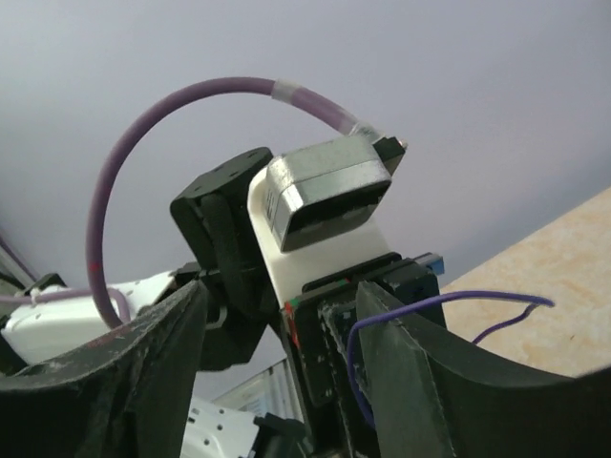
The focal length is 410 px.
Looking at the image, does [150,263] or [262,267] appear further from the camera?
[150,263]

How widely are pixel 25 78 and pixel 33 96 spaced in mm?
24

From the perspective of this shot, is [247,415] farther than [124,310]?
Yes

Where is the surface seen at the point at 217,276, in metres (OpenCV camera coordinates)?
(-0.056, 0.030, 0.258)

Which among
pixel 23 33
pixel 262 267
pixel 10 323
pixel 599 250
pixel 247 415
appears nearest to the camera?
pixel 262 267

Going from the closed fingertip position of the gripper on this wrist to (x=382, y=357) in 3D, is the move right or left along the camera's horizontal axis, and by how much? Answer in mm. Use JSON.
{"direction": "right", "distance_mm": 28}

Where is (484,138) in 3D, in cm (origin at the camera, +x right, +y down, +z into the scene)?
(29.4, -14.8, 68.4)

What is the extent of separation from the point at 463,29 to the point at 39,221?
2.294 ft

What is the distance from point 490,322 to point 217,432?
40.0 cm

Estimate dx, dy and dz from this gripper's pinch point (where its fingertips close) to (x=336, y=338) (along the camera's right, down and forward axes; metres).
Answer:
(0.020, 0.020, 0.010)

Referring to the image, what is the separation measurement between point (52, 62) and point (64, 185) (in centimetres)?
16.9

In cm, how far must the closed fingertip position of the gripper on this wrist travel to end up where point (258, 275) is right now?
9.6

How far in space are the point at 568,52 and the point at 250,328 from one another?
0.692 meters

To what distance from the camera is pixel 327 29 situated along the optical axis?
23.32 inches

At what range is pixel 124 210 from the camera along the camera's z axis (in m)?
0.618

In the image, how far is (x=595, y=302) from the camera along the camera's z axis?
0.524m

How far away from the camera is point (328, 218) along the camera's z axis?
161 millimetres

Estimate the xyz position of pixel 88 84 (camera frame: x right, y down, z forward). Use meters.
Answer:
(-0.299, -0.199, 0.557)

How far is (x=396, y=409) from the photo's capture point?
95 mm

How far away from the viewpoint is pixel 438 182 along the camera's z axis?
2.283 feet

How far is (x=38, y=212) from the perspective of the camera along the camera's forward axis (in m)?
0.598

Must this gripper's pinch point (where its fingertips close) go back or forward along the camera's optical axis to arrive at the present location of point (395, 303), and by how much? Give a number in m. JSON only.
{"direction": "back", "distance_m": 0.033}

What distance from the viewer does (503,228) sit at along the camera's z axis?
74.2cm

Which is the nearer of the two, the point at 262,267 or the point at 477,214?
the point at 262,267

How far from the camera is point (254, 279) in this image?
0.806ft

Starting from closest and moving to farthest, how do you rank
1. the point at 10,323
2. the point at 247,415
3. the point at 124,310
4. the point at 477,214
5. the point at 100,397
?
1. the point at 100,397
2. the point at 124,310
3. the point at 10,323
4. the point at 247,415
5. the point at 477,214

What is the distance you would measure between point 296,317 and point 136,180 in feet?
1.700
